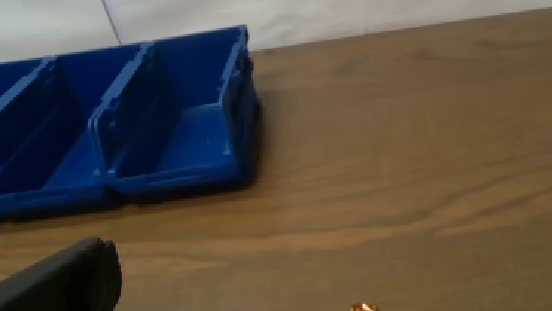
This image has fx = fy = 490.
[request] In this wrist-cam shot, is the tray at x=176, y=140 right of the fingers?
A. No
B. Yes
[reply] A.
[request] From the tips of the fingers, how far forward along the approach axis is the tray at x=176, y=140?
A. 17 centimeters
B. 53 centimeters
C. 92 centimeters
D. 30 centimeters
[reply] D.
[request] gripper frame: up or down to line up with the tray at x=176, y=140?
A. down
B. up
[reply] A.
